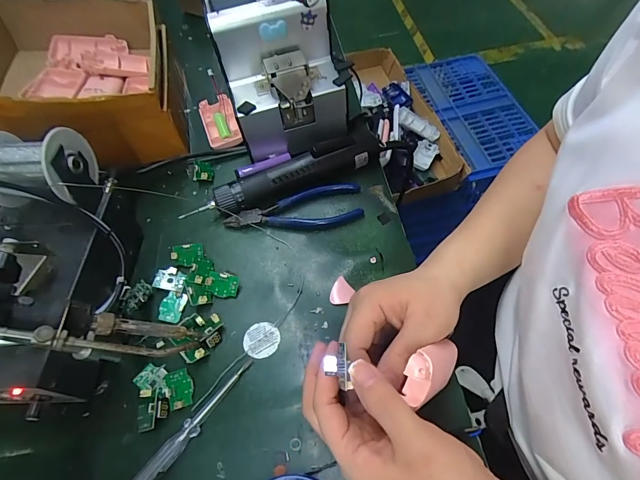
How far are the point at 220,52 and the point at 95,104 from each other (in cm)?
13.8

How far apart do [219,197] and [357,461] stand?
28.1 centimetres

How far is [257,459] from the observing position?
0.285 metres

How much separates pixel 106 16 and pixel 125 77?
0.284 feet

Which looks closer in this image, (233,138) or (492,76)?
(233,138)

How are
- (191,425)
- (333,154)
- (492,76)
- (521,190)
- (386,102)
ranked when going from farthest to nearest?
(492,76)
(386,102)
(333,154)
(521,190)
(191,425)

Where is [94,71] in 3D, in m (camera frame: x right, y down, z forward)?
(-0.281, -0.210, 0.444)

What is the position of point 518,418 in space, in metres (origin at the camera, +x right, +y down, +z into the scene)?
(0.165, 0.148, 0.295)

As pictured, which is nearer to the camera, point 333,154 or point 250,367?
point 250,367

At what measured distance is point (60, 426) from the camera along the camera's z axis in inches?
11.96

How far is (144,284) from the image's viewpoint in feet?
1.183

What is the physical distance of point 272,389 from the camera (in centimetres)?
30.6

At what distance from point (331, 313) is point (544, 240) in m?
0.188

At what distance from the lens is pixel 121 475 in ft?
0.928

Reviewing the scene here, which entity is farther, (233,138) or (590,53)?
(590,53)

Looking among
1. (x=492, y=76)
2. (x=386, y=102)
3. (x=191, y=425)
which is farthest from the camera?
(x=492, y=76)

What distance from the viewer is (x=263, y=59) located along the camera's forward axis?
377mm

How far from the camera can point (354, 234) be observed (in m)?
0.388

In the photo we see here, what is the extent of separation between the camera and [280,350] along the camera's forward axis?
0.325 m

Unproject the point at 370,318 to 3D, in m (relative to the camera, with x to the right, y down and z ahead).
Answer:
(0.037, 0.059, 0.265)

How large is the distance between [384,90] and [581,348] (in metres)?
0.852

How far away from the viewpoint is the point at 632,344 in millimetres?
186

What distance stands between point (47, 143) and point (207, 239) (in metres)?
0.165
